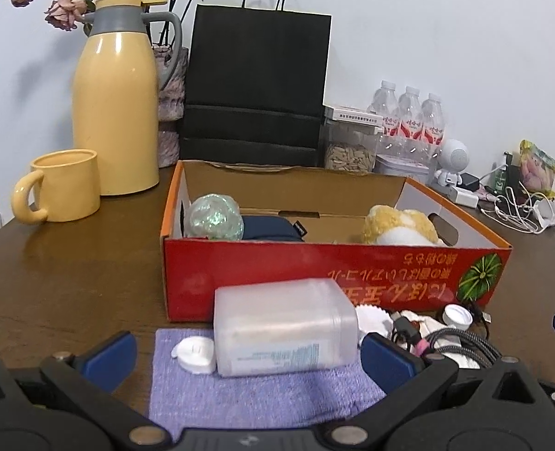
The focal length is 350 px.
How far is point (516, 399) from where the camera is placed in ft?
0.232

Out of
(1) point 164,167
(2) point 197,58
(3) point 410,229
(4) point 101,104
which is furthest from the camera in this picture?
(1) point 164,167

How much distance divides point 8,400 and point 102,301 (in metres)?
0.219

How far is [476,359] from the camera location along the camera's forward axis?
22.8 centimetres

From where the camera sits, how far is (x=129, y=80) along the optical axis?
1.402 feet

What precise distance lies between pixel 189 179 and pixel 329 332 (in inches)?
11.89

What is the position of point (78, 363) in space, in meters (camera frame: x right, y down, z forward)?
(-0.063, 0.043, 0.089)

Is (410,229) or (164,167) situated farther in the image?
(164,167)

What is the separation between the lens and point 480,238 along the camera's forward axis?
33.7 cm

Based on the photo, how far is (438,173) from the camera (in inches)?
30.45

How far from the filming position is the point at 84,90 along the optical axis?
41.0 cm

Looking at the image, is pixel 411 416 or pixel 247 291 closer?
pixel 411 416

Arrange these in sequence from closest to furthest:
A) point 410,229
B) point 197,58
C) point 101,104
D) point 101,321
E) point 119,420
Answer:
point 119,420, point 101,321, point 410,229, point 101,104, point 197,58

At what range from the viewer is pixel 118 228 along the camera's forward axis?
38.1 centimetres

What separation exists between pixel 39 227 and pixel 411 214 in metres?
0.455

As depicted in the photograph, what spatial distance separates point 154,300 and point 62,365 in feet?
0.646

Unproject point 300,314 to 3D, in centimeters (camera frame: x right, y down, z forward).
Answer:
(1.3, 5.0, 19.1)

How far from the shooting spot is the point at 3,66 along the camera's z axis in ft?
1.907

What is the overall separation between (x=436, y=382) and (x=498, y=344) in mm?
257

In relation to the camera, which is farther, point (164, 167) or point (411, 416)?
point (164, 167)

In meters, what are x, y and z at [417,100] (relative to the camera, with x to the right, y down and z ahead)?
(0.321, -0.290, 0.705)

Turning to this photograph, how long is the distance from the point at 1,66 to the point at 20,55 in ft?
0.222

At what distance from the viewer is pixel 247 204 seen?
45.7 cm
